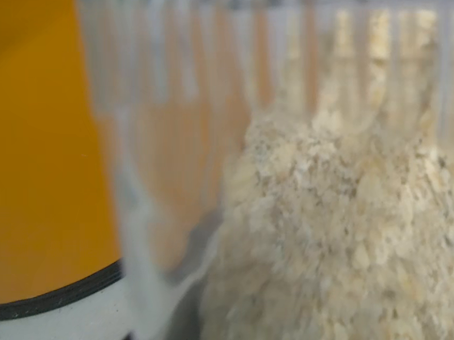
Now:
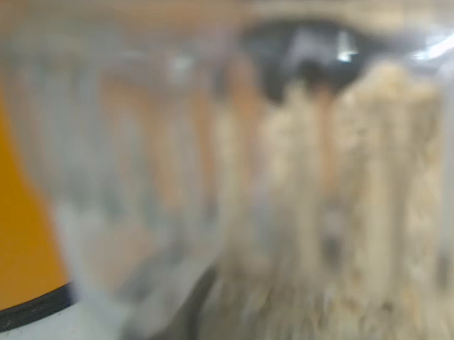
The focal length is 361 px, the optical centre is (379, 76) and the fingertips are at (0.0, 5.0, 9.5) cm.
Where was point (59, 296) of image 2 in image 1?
[102, 276]
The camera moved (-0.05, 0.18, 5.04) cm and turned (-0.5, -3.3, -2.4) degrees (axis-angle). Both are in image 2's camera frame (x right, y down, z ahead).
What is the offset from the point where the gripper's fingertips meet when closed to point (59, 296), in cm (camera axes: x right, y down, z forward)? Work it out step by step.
Match in image 1: (102, 276)
Lens distortion: small
Corrected for the turn = (102, 276) rotated by (0.5, 3.3, 2.4) degrees = (127, 253)
Parallax in x = 127 - 59 = 68 px
Pixels from centre = 127 - 379 = -252 px
Depth = (focal length * move right - pixels from centre * move ahead) / parallax = (361 * (-0.05) - (-252) * 5.04) / 68 = (-18.05 - (-1270.08)) / 68 = 1252.03 / 68 = 18.4 cm
Right of the camera ≈ -16.4 cm
Down from the camera ≈ 10.6 cm
Offset = (right, down, depth) - fingertips = (-16.4, 10.6, 18.4) - (0.0, 5.0, 9.5) = (-16.4, 5.6, 8.9) cm
If I closed now, would that point be between the fingertips? no
